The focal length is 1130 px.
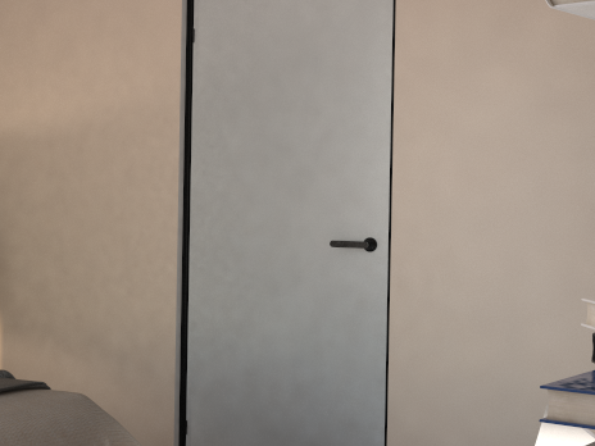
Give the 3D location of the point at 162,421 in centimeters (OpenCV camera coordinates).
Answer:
(-60, 88, 500)

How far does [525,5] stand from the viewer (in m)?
4.28

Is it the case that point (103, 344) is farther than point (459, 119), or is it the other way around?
point (103, 344)

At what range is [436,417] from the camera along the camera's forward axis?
4.45 m

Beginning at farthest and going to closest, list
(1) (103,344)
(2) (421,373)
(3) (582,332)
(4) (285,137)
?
(1) (103,344) → (4) (285,137) → (2) (421,373) → (3) (582,332)

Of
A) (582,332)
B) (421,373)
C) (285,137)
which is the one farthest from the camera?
(285,137)

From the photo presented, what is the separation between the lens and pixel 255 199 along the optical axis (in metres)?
4.85

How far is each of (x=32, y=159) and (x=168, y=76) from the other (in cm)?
83

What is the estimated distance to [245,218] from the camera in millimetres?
4870

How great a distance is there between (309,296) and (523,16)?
144cm

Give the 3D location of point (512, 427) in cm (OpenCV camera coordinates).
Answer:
(82, 78, 432)

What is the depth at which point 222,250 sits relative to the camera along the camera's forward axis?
4922 millimetres

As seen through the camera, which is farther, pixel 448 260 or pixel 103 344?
pixel 103 344

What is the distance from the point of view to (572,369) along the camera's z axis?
4.22 m

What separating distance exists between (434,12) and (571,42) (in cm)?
56

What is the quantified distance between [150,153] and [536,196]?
1.74 metres

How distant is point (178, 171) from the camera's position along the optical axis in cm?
495

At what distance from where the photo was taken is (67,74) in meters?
5.20

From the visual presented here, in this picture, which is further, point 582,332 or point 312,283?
point 312,283

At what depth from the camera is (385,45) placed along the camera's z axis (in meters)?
4.59

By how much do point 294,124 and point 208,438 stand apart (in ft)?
4.68

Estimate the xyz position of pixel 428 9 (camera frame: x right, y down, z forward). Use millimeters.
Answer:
(521, -844, 4450)

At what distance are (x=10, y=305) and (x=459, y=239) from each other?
7.32 ft
